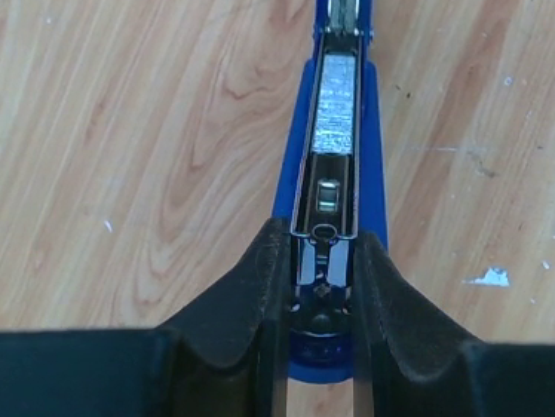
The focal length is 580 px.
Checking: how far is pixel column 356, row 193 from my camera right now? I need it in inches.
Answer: 6.2 in
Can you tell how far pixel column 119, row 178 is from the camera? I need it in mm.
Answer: 308 mm
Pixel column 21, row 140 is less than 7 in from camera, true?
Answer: No
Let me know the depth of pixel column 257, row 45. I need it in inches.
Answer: 11.0 in
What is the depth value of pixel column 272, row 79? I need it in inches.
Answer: 10.8 in
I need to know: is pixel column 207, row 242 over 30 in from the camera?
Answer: No
